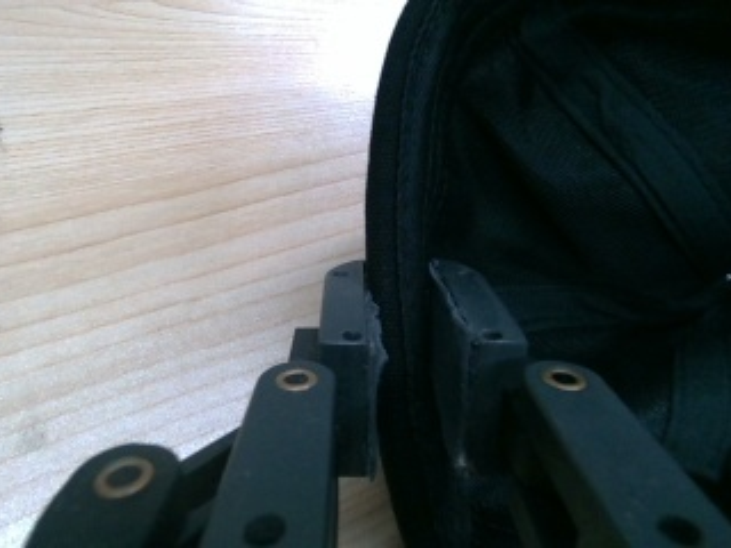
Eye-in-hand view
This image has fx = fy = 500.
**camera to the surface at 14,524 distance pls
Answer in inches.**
3.9 in

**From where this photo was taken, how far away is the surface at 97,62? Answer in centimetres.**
17.6 cm

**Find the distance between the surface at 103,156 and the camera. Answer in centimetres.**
15.5 cm

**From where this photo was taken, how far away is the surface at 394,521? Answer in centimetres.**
11.6 cm

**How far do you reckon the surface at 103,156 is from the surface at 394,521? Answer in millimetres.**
137 mm

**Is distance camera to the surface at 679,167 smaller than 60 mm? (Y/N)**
N

